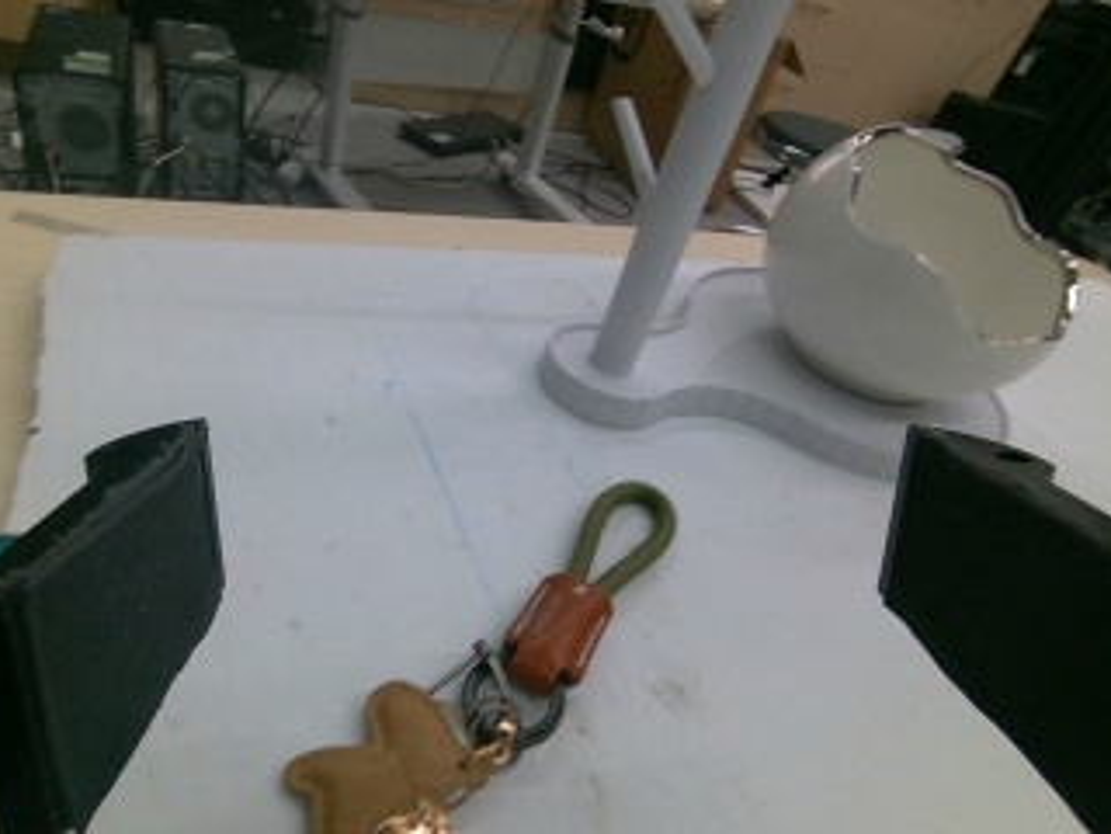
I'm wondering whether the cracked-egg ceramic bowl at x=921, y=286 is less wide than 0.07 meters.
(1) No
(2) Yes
(1) No
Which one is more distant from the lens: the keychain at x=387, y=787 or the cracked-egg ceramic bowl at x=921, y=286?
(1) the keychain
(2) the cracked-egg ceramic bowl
(2) the cracked-egg ceramic bowl
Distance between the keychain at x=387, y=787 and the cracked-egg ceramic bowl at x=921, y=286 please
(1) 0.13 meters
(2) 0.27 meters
(2) 0.27 meters
